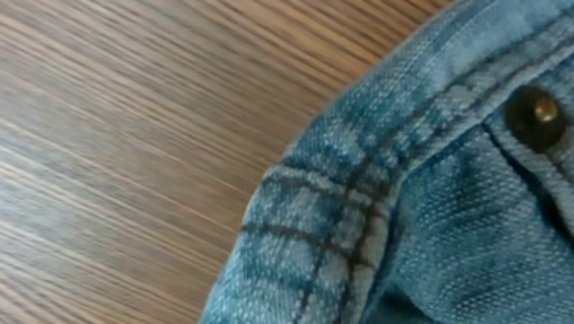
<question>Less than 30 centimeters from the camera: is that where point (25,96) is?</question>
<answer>yes</answer>
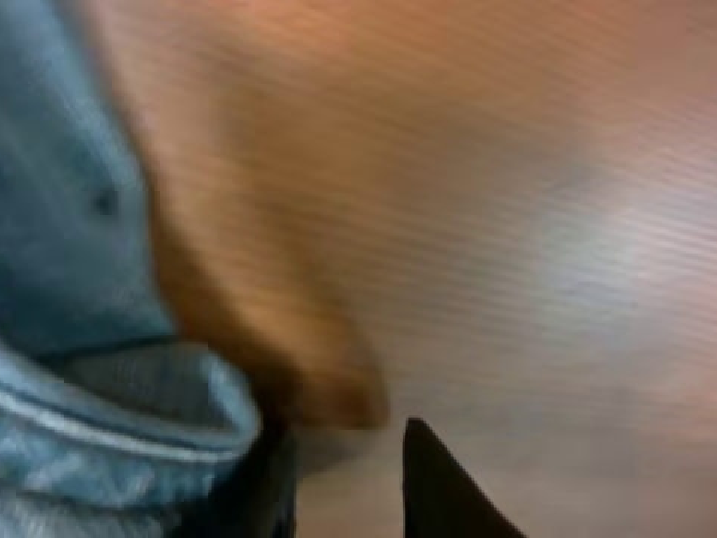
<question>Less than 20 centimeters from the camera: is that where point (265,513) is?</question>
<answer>yes</answer>
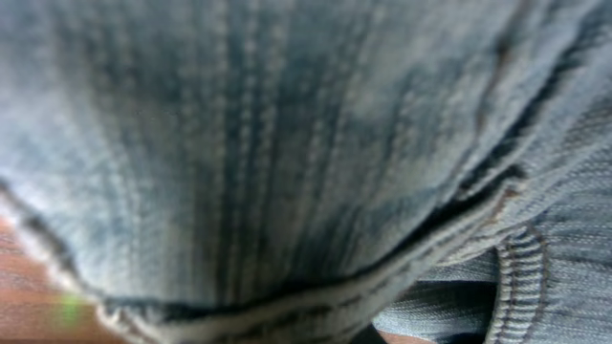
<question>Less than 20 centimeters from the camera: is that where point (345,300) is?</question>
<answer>yes</answer>
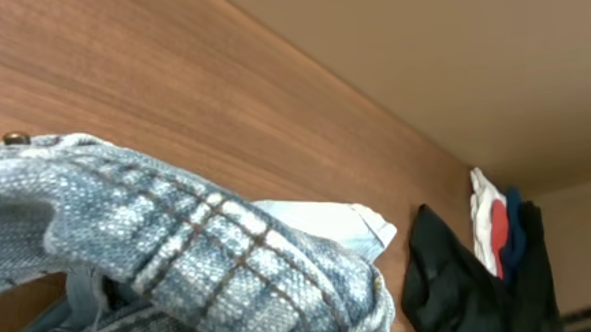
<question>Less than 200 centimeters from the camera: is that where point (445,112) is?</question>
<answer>yes</answer>
